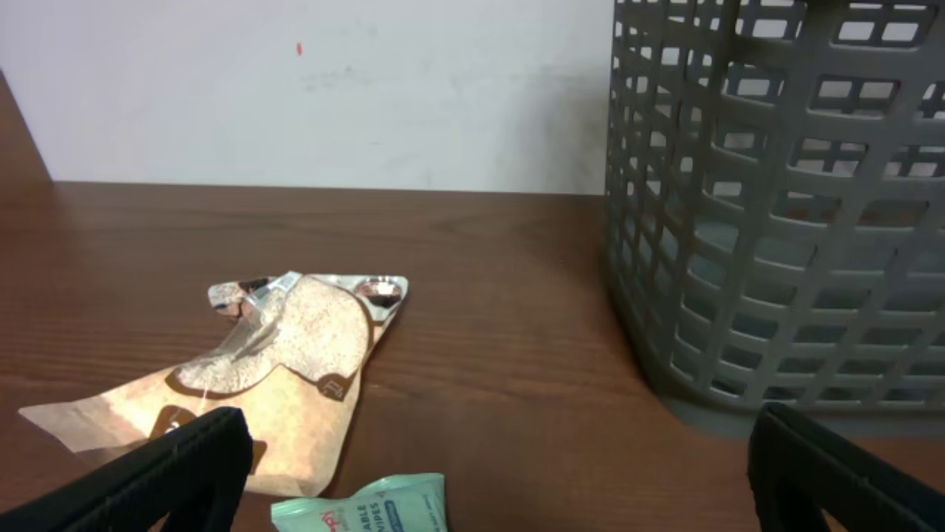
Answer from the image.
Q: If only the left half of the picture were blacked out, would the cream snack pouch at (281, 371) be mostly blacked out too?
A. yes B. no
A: A
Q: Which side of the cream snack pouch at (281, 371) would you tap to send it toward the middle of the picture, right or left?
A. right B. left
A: B
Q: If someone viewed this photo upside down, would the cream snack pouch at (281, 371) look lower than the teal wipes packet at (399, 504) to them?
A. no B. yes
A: B
